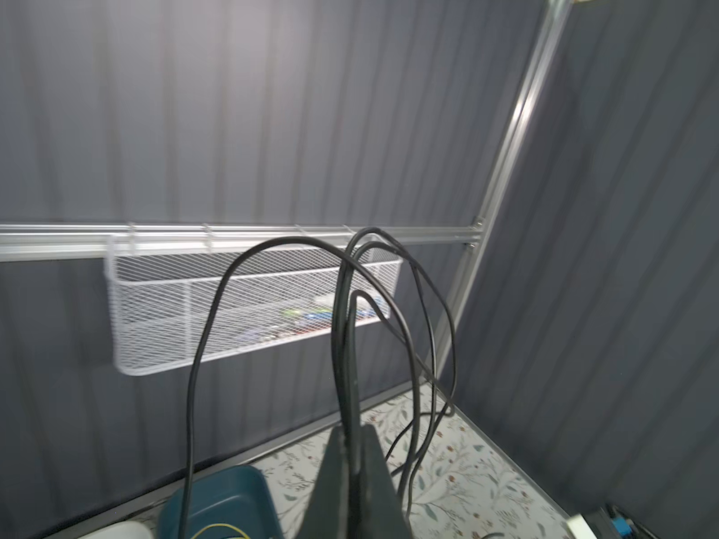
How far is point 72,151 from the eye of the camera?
31.5 centimetres

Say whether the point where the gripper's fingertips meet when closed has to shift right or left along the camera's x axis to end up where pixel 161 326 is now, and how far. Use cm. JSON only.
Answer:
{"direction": "left", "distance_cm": 20.7}

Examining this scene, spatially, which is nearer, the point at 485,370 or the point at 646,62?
the point at 646,62

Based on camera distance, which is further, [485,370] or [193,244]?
[485,370]

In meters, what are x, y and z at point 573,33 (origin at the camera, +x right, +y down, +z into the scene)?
(0.437, -0.453, 0.632)

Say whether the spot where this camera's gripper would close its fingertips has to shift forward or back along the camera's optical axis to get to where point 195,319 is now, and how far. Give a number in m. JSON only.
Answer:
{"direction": "forward", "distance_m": 0.238}

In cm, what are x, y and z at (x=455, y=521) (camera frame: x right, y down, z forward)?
(18.9, 46.7, 60.6)

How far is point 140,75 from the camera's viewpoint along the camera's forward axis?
0.322 m

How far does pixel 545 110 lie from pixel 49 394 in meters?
1.004

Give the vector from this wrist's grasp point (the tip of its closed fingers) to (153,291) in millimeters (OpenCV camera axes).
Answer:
(-203, -30, 202)

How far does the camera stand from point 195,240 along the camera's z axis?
396 mm

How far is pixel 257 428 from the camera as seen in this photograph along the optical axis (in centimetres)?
65.2

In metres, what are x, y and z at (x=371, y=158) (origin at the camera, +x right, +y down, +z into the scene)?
(0.020, -0.185, 0.539)

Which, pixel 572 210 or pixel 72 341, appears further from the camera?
pixel 572 210

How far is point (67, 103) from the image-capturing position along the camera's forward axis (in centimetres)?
29.9

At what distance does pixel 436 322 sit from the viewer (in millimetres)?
915

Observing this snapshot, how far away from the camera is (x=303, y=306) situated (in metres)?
0.425

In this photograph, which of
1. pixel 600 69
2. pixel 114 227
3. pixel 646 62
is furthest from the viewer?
pixel 600 69

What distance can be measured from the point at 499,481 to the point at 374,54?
2.796 feet

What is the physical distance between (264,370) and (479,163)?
0.646m

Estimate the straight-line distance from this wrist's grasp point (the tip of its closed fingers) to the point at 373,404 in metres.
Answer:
0.785

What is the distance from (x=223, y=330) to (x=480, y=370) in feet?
2.442

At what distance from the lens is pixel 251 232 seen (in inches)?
17.64

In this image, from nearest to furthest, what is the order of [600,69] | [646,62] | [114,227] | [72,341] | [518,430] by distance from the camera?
[114,227], [72,341], [646,62], [600,69], [518,430]

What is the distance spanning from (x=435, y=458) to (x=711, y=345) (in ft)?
1.780

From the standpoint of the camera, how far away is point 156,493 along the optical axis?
54.2cm

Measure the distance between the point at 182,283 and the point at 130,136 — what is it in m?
0.176
